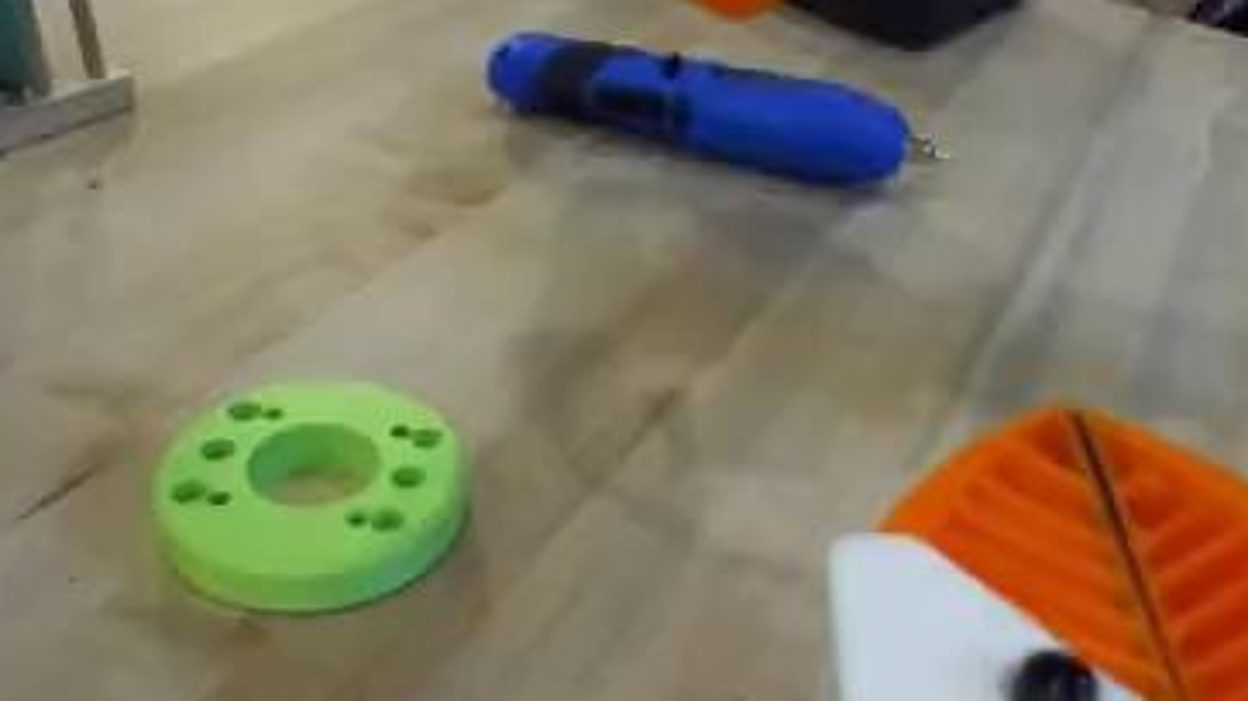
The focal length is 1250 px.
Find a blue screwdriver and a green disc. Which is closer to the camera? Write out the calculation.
Blue screwdriver: pixel (778, 125), depth ≈ 58.7 cm
Green disc: pixel (314, 489), depth ≈ 39.0 cm
Compare the depths: 39.0 < 58.7
Closer: green disc
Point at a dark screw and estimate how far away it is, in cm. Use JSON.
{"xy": [1053, 682], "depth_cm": 11.0}
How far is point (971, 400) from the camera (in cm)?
48.6
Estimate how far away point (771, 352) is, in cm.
49.3
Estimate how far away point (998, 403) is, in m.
0.487
